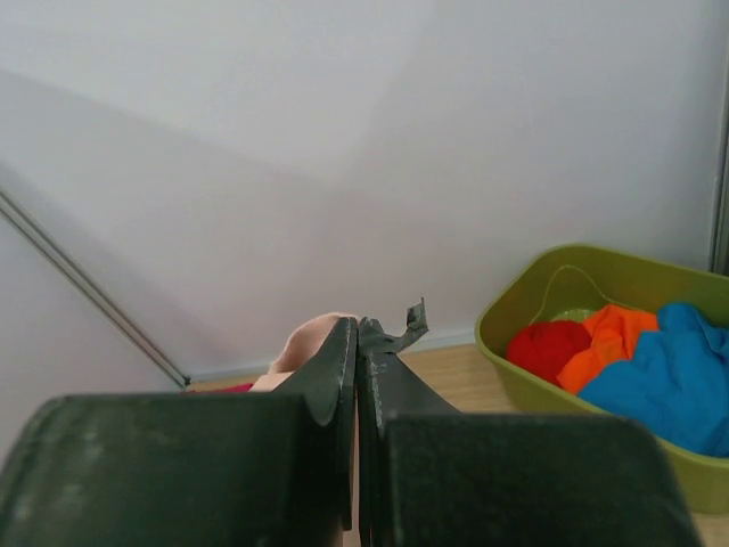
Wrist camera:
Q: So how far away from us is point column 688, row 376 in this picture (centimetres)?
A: Point column 688, row 376 sits about 57.8 cm away.
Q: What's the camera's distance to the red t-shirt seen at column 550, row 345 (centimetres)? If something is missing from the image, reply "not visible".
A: The depth is 71.2 cm.
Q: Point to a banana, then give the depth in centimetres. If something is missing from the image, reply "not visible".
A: not visible
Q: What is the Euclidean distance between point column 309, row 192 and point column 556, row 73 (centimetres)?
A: Around 40.5 cm, point to point.
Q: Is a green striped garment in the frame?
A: Nope
